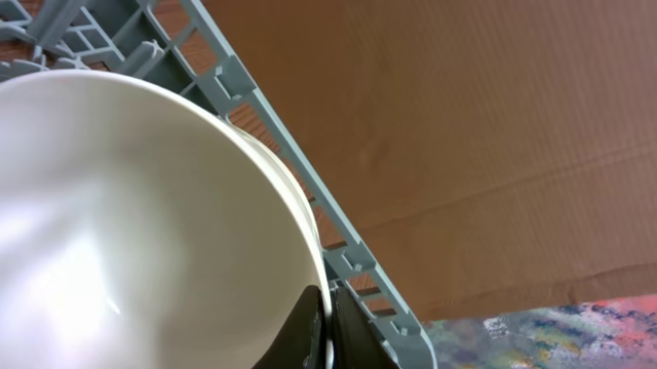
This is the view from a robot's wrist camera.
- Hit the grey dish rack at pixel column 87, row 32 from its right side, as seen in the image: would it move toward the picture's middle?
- no
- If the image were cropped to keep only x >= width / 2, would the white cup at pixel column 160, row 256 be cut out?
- yes
